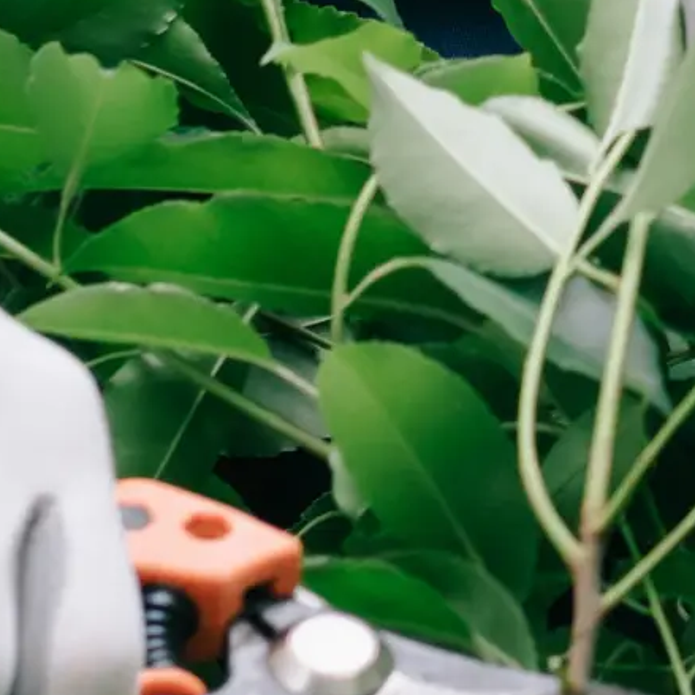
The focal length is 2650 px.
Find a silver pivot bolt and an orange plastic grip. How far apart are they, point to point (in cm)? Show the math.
Silver pivot bolt: at (331, 659), depth ≈ 45.8 cm
Orange plastic grip: at (159, 556), depth ≈ 46.7 cm
Difference in the image plane ≈ 3.6 cm
Depth difference = 46.7 − 45.8 = 0.9 cm
Total distance = √(difference in the image plane² + depth difference²) = √(3.6² + 0.9²) = 3.7 cm
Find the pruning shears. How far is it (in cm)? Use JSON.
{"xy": [277, 686], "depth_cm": 45.7}
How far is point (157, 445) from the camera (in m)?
0.542
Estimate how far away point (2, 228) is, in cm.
55.3
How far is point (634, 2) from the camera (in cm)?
51.7
